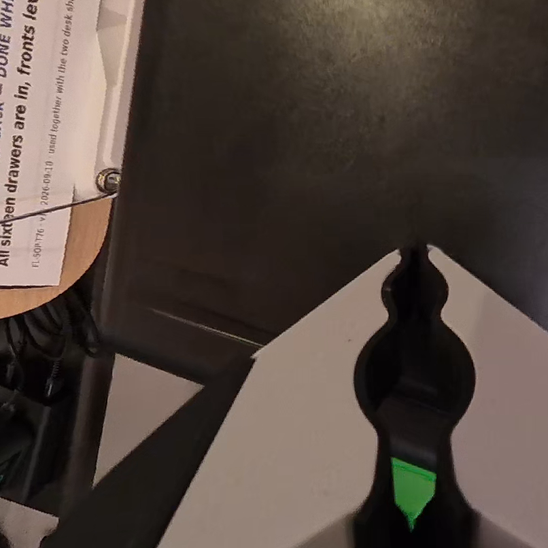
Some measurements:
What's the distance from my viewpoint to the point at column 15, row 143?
258 mm
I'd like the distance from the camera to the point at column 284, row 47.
148 mm
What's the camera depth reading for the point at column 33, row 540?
544 mm
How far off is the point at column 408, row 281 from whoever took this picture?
133 mm
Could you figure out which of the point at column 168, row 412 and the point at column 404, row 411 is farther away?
The point at column 168, row 412
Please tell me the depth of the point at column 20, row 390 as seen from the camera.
463 mm
